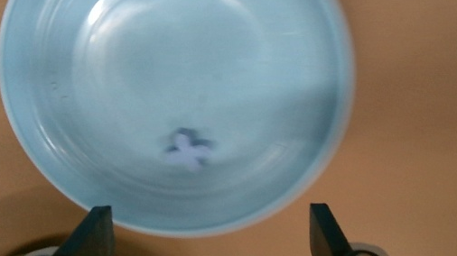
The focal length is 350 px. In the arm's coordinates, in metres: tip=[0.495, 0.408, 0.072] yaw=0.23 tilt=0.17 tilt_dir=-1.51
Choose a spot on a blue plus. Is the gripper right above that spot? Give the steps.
Blue plus: pixel (187, 148)
Spot straight below the gripper: (219, 146)
Offset right in the picture: about -0.022 m
Offset up in the picture: about -0.001 m
Picture right, in the arm's axes = (cos(yaw), sin(yaw)) = (cos(0.23), sin(0.23)) = (0.974, 0.228)
Picture up, in the arm's axes = (-sin(yaw), cos(yaw)) = (-0.228, 0.974)
Move = offset right * picture right + offset up * picture up = -0.022 * (0.974, 0.228) + (-0.001) * (-0.228, 0.974) = (-0.021, -0.006) m
Goal = tip + move = (0.495, 0.408) + (-0.021, -0.006) = (0.474, 0.402) m
Length of the move = sqrt((-0.021)^2 + (-0.006)^2) = 0.022 m
Lined up (within 0.02 m)? 0.022 >= 0.02, so no
